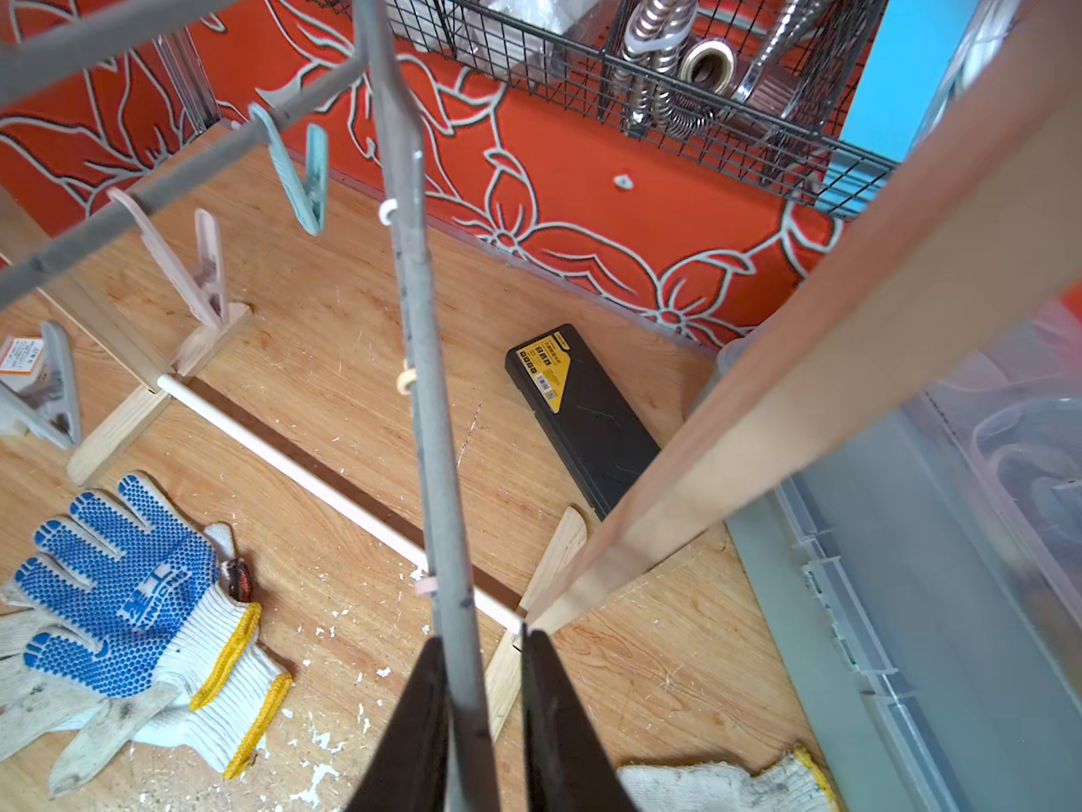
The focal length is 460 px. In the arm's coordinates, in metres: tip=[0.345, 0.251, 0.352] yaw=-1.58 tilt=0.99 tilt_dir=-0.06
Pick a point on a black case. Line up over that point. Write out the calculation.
Black case: at (605, 446)
Spot straight below the gripper: (487, 658)
Offset right in the picture ≈ 0.140 m
Offset up in the picture ≈ 0.189 m
Picture right, in the arm's axes = (cos(yaw), sin(yaw)) = (cos(-1.58), sin(-1.58)) = (-0.009, -1.000)
Picture up, in the arm's axes = (-sin(yaw), cos(yaw)) = (1.000, -0.009)
Move = offset right * picture right + offset up * picture up = 0.140 * (-0.009, -1.000) + 0.189 * (1.000, -0.009) = (0.188, -0.142) m
New position = tip + move = (0.345, 0.251) + (0.188, -0.142) = (0.533, 0.109) m
Distance to move = sqrt(0.188^2 + (-0.142)^2) = 0.236 m
Lined up before moving (within 0.02 m)? 0.236 >= 0.02, so no
